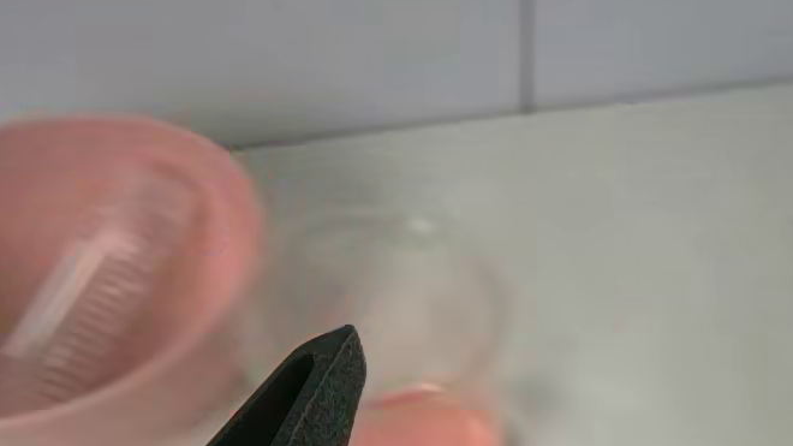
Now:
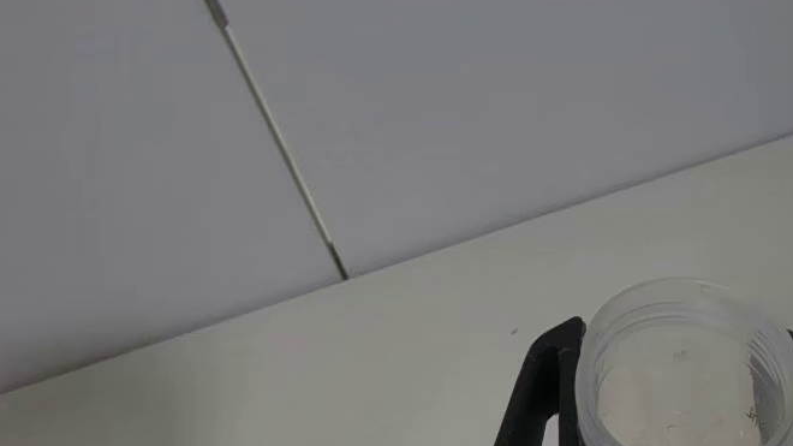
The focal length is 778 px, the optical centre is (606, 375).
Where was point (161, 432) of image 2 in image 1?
[360, 218]
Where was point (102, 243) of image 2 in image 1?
[341, 17]
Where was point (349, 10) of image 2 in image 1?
out of view
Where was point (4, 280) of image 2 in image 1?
[239, 34]
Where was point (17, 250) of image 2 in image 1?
[264, 4]
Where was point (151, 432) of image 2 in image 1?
[350, 217]
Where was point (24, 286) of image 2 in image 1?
[255, 45]
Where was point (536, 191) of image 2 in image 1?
[727, 65]
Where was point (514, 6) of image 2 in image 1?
out of view
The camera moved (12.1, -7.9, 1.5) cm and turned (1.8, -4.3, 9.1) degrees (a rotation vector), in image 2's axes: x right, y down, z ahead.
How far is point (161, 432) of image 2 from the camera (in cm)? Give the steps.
Same point in image 1: (360, 218)
Lens distortion: small
Without the rotation = (360, 218) rotated by (-1.8, 4.3, -9.1) degrees = (405, 281)
Parallax in x = 405 - 161 = 244 px
Pixels from centre = 405 - 606 = -201 px
Depth = (focal length · move right - pixels from centre · move ahead) / parallax = (778 · 12.1 - (-201) · 1.5) / 244 = (9413.8 - (-301.5)) / 244 = 9715.3 / 244 = 39.8 cm
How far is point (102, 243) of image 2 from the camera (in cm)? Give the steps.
Same point in image 1: (341, 17)
Lens distortion: small
Without the rotation = (341, 17) rotated by (-1.8, 4.3, -9.1) degrees = (358, 94)
Parallax in x = 358 - 102 = 256 px
Pixels from centre = 358 - 606 = -248 px
Depth = (focal length · move right - pixels from centre · move ahead) / parallax = (778 · 12.1 - (-248) · 1.5) / 256 = (9413.8 - (-372)) / 256 = 9785.8 / 256 = 38.2 cm
